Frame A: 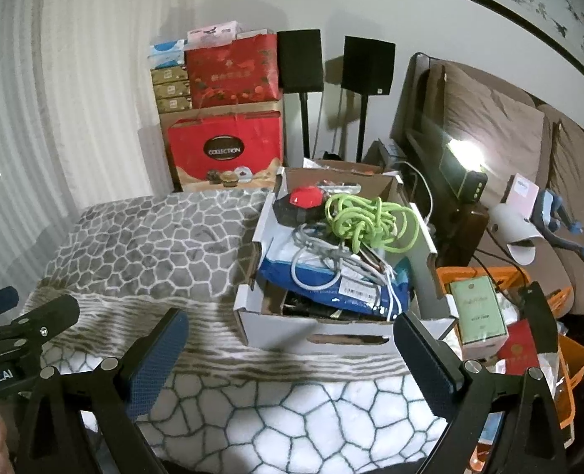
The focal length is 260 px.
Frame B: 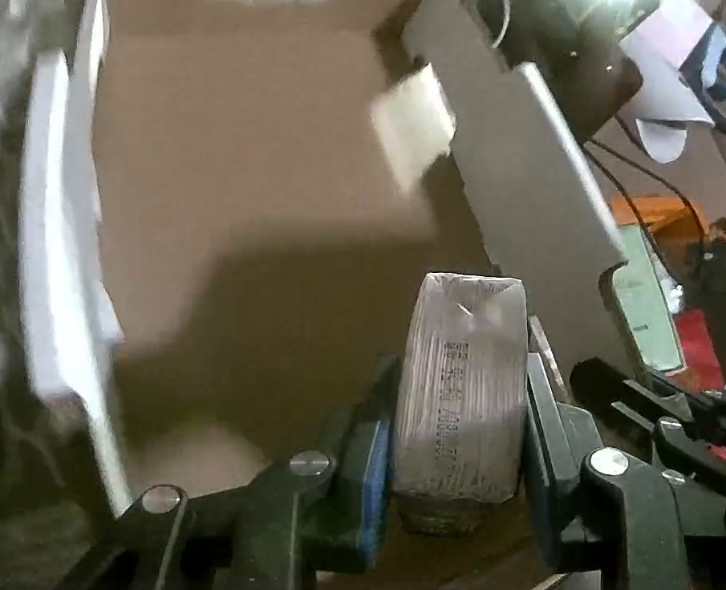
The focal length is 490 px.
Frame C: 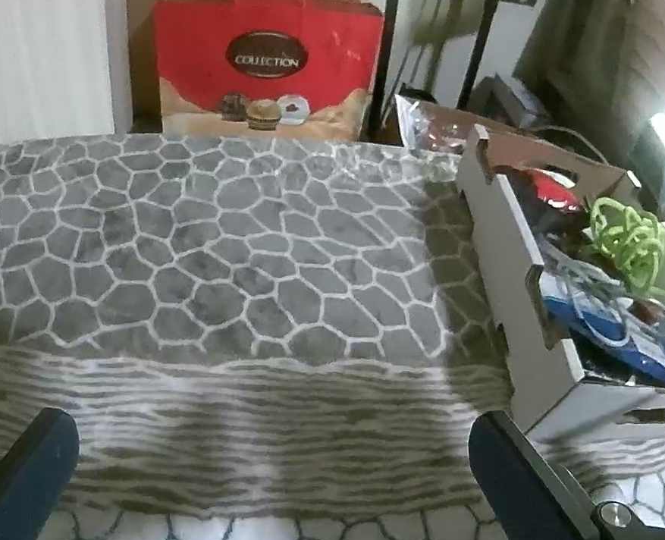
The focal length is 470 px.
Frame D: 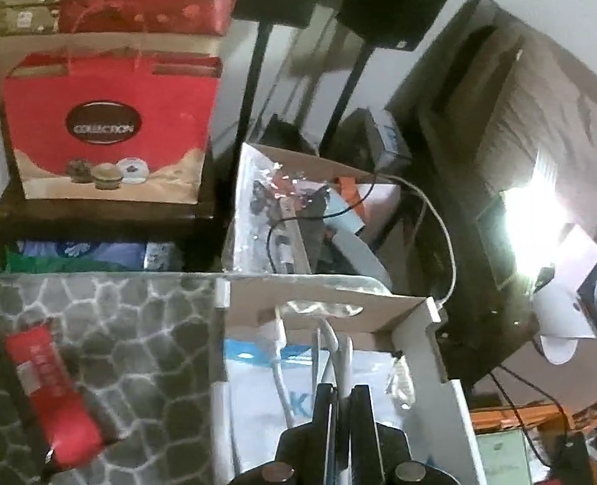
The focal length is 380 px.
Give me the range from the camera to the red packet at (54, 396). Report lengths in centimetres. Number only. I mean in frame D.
20
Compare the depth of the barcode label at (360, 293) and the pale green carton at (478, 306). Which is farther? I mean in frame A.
pale green carton
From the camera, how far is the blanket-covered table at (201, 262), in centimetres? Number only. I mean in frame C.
30
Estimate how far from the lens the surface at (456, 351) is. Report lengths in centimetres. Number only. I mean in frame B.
10
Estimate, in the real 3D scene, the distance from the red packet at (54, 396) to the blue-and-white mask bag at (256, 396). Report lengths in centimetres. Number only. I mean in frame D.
15
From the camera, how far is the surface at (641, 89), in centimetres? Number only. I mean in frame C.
79
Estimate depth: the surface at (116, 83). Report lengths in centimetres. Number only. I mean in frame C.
65
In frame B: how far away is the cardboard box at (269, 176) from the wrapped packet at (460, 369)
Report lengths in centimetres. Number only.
13
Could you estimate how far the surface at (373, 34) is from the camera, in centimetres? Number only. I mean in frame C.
63
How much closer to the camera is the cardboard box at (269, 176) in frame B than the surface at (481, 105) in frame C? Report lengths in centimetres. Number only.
98
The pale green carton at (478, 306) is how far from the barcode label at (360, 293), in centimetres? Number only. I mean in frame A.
26
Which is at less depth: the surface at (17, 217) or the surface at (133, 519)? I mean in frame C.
surface at (133, 519)
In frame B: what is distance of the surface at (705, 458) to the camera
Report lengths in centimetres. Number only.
12
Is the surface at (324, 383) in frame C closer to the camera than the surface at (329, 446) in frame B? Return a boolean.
False
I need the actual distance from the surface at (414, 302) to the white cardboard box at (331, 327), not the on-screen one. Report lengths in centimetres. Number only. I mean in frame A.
13
